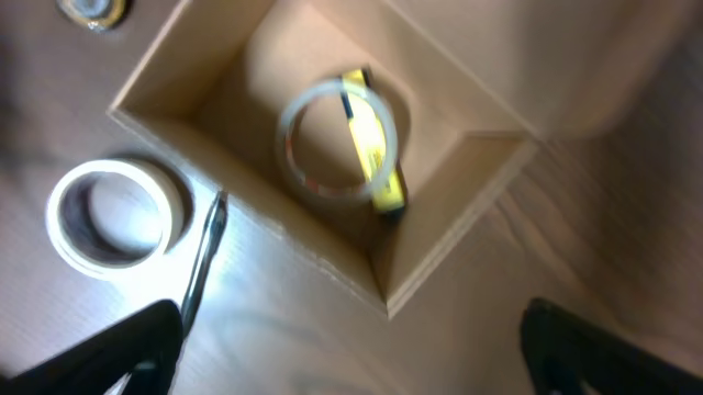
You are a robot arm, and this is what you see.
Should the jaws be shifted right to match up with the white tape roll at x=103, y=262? No.
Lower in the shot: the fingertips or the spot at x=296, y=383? The spot at x=296, y=383.
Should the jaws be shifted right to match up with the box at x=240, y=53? No.
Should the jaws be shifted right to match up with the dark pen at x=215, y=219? No.
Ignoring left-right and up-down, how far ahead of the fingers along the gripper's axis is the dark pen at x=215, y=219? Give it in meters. About 0.190 meters.
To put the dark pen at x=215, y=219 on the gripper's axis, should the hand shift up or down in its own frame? Down.
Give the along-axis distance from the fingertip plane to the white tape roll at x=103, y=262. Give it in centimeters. About 16.3 centimeters.
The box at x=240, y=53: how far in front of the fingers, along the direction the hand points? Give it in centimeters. About 22.1 centimeters.
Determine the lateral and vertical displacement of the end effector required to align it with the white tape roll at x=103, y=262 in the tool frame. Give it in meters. Left: 0.197 meters, then down: 0.096 meters.
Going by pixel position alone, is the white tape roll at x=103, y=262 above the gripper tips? Yes.
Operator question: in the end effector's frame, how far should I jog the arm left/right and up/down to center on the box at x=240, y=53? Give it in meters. Left: 0.085 meters, then up: 0.058 meters.
